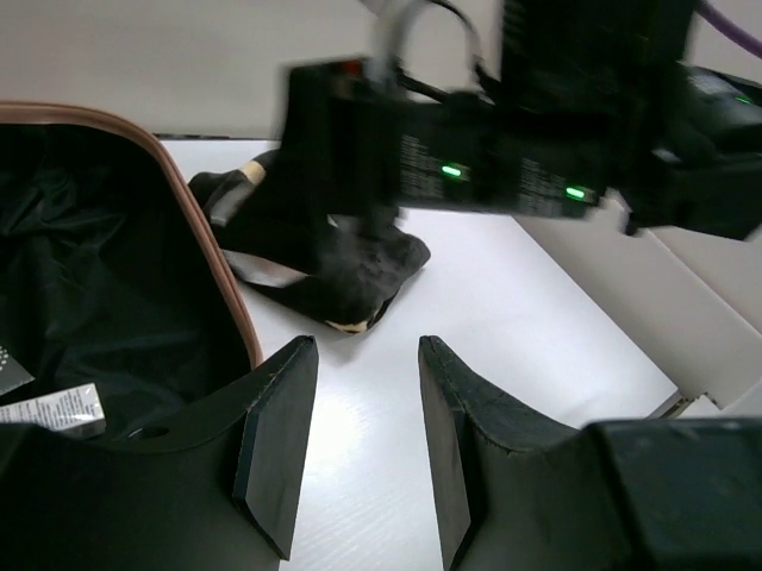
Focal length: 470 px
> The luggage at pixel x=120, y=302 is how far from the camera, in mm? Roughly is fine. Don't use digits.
Four hundred sixty-eight millimetres.
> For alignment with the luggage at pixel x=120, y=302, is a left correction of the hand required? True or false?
True.
